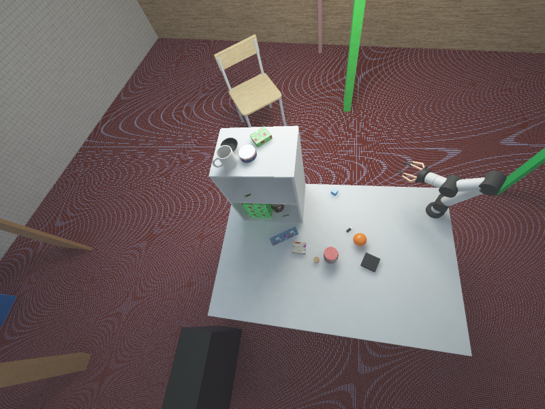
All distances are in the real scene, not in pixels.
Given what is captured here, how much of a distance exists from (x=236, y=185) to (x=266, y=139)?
39.9cm

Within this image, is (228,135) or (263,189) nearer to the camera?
(228,135)

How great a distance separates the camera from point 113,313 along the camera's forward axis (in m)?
2.326

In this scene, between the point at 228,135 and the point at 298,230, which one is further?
the point at 298,230

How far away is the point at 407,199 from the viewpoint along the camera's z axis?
159.8 centimetres

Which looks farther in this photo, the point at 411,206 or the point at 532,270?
the point at 532,270

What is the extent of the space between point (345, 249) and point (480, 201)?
4.956 feet

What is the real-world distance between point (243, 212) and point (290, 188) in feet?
1.388

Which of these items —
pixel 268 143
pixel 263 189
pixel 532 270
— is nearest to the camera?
pixel 268 143

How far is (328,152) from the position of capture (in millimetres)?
2639

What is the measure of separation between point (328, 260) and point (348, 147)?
1554mm

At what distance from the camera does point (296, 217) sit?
1.666 metres

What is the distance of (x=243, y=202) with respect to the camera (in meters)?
1.449

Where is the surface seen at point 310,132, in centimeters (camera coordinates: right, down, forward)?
(41.7, -79.2, 278.4)

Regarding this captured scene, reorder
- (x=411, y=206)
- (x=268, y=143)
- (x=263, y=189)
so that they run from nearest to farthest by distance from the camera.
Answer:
(x=268, y=143)
(x=263, y=189)
(x=411, y=206)

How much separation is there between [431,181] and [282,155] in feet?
2.509

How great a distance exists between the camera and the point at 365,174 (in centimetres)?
246.1

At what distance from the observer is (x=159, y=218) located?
2.667 m

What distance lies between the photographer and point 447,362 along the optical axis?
1.760 metres

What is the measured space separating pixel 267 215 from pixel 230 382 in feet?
4.215

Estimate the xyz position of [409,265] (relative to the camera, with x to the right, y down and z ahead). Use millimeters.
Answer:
(778, 347, 1439)

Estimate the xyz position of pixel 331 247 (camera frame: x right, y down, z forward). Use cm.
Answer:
(34.1, 25.1, 146.3)

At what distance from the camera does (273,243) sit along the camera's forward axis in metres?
1.594
